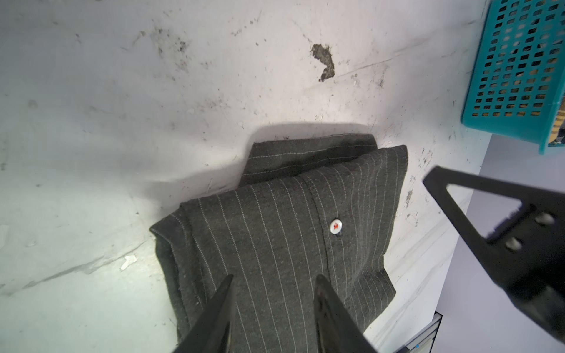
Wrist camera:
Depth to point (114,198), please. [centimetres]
Roughly 11.5 cm.
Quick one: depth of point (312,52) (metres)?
Roughly 0.165 m.
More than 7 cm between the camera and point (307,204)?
Yes
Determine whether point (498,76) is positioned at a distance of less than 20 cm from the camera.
No
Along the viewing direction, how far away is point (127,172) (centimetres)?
Close to 11.6 cm.
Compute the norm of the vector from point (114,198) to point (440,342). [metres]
It comes to 0.895 m.
